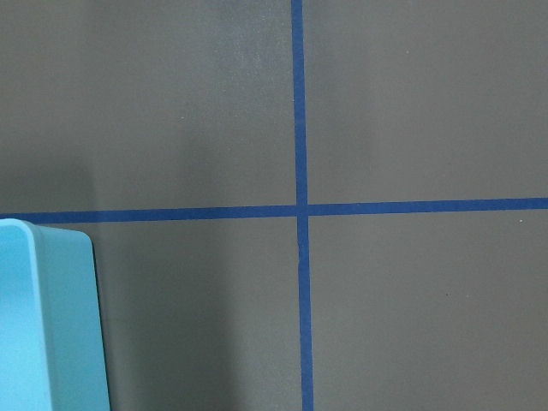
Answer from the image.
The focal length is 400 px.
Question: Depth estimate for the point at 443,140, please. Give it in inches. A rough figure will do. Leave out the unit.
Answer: 14

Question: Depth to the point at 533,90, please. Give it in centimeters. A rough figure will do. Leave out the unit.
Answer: 35

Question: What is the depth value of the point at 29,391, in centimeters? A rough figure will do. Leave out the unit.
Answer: 34

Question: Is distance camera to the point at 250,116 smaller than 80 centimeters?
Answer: Yes

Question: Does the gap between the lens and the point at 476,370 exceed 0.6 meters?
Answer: No

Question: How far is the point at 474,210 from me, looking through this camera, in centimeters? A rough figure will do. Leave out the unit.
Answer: 35

